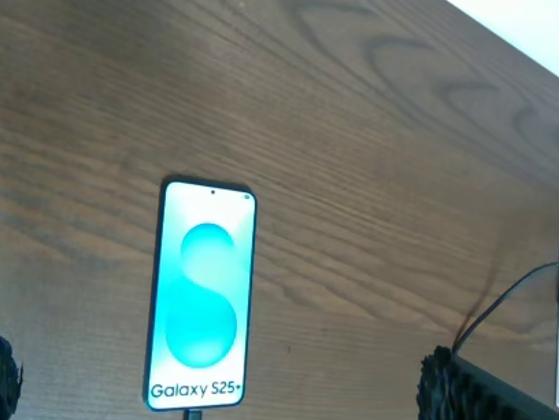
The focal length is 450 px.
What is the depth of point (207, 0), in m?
0.34
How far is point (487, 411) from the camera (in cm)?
7.7
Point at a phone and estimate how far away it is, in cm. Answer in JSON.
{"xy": [204, 251], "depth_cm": 31.8}
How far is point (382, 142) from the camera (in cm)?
42.0
